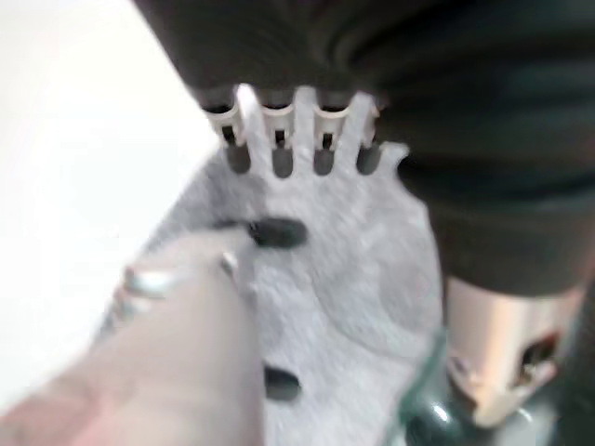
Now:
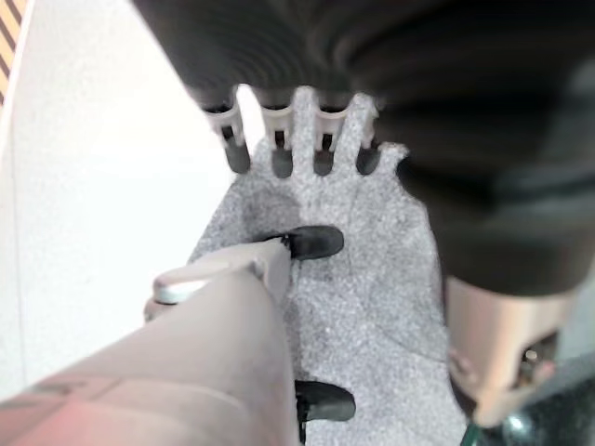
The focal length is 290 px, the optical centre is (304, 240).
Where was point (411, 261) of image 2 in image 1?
[367, 261]
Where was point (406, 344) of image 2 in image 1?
[353, 336]
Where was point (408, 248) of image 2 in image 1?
[366, 249]
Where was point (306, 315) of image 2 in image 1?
[264, 303]
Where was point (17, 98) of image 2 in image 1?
out of view
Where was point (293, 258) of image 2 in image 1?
[257, 248]
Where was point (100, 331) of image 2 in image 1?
[46, 302]
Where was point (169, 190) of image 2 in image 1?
[135, 163]
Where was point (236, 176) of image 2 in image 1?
[208, 159]
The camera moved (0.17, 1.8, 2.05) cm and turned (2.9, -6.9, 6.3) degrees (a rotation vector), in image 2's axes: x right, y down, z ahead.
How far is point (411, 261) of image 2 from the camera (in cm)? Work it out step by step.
Same point in image 1: (367, 261)
Lens distortion: small
Corrected for the turn = (367, 261) rotated by (-2.9, 6.9, -6.3) degrees = (408, 267)
Disparity in y = 267 - 261 = 6 px, too small to triangulate
Estimated depth: about 61.7 cm
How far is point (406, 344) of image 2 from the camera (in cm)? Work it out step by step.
Same point in image 1: (353, 336)
Lens distortion: small
Corrected for the turn = (353, 336) rotated by (-2.9, 6.9, -6.3) degrees = (403, 348)
Disparity in y = 348 - 344 = 4 px, too small to triangulate
Estimated depth: about 62.5 cm
